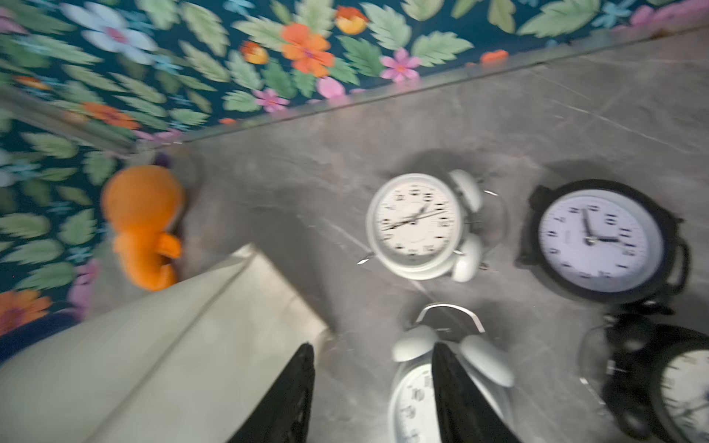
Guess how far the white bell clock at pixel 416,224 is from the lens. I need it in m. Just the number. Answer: 0.270
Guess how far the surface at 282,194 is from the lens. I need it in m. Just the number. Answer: 0.410
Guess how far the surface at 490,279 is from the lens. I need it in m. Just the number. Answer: 0.275
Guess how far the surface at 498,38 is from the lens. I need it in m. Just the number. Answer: 0.303
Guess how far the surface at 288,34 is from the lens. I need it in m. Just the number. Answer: 0.324
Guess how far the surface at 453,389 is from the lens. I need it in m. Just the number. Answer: 0.072
